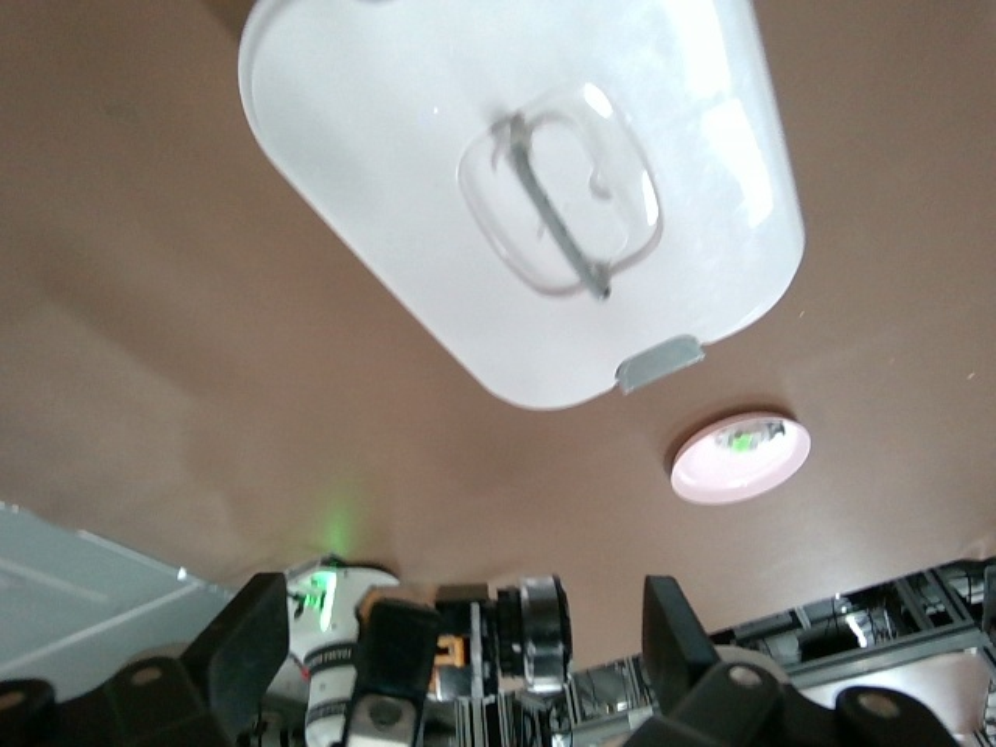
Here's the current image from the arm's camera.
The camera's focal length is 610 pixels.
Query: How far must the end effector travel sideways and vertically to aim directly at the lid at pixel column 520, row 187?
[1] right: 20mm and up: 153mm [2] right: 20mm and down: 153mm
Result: 1
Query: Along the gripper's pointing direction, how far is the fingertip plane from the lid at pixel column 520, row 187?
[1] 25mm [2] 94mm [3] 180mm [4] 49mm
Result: 3
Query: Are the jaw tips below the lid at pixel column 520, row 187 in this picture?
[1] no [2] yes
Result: 2
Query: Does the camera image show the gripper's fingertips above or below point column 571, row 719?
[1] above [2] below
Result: 1
